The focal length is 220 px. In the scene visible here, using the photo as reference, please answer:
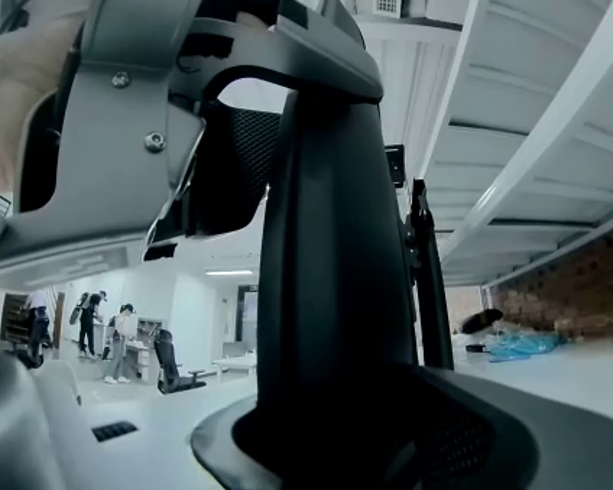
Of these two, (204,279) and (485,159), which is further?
(204,279)

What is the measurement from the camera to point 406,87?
4.551ft

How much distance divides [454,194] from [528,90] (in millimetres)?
648

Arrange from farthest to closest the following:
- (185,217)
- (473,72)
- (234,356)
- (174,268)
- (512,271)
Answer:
1. (174,268)
2. (234,356)
3. (512,271)
4. (473,72)
5. (185,217)

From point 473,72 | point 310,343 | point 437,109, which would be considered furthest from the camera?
point 437,109

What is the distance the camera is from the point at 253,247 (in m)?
4.662

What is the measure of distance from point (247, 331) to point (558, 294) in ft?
19.181

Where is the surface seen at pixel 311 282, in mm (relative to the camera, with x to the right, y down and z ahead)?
(2, 14, 79)

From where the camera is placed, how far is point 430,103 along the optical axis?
4.772 ft

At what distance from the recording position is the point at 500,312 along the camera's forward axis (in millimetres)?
890

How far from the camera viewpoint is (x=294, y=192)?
0.305ft

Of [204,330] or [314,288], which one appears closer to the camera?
[314,288]

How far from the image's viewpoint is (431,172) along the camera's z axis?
0.864 m

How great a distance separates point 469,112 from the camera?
1.848 ft

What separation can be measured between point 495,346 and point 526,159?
63.0 cm

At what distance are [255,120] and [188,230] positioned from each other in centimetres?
8.1

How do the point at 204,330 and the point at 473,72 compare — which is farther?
the point at 204,330

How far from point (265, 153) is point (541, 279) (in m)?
1.325

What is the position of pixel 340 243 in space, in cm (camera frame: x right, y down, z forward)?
(1.3, -0.1, 8.3)

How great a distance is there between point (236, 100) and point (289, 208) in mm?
2095

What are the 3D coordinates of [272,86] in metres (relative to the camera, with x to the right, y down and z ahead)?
(-0.319, -1.243, 1.570)

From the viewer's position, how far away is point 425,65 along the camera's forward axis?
118.2cm

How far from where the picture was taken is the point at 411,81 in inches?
52.51
